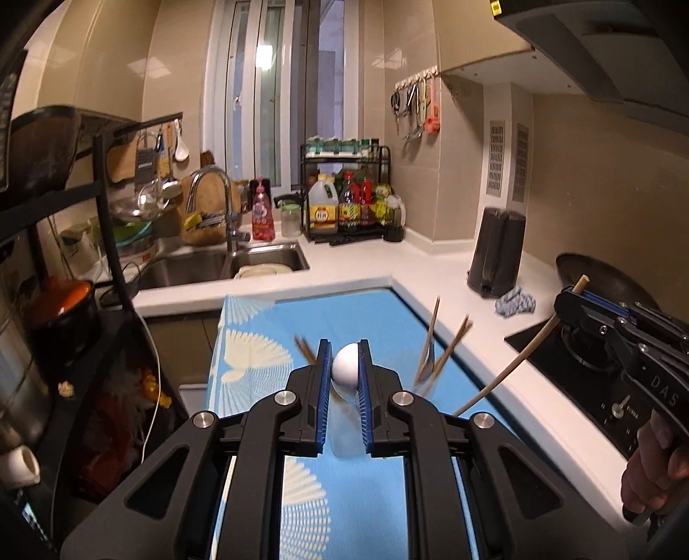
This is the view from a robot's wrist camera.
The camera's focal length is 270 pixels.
Seen from the camera, the spot at pixel (153, 178) lies at a depth of 92.2cm.
Relative to the camera, the white spoon @ (346, 366) sits at a depth of 11.6cm.
Measured in 3D, the distance from the white spoon @ (346, 366) to the spot at pixel (199, 241) is 117.9cm.
